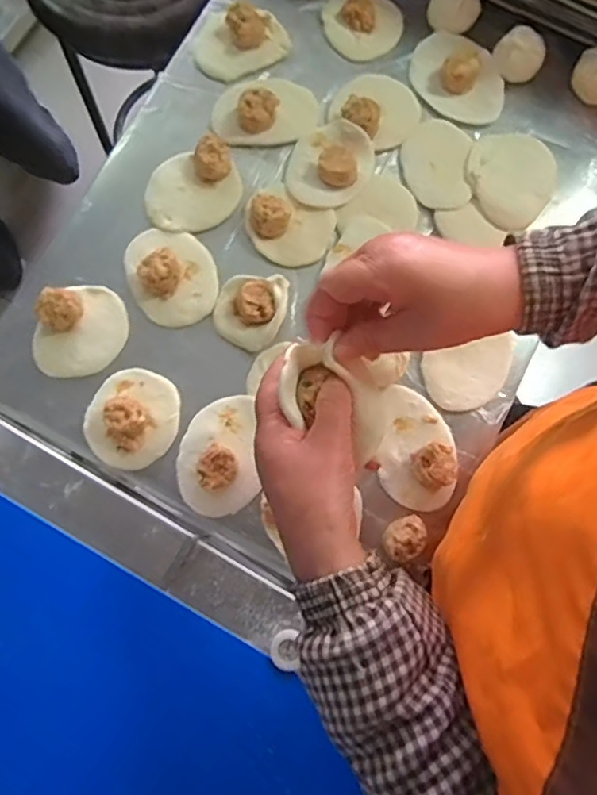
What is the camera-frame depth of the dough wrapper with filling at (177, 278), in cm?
58.7
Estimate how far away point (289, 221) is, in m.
0.58
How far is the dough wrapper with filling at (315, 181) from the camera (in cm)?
60.9
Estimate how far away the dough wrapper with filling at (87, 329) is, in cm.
57.4
